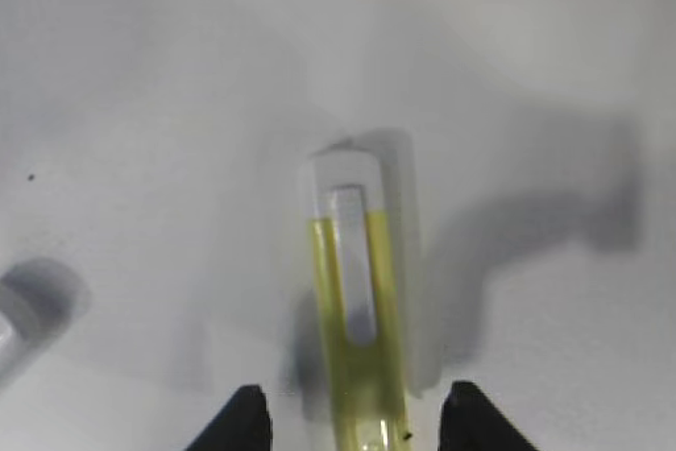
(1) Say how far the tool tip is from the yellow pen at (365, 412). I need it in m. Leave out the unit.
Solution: 0.016
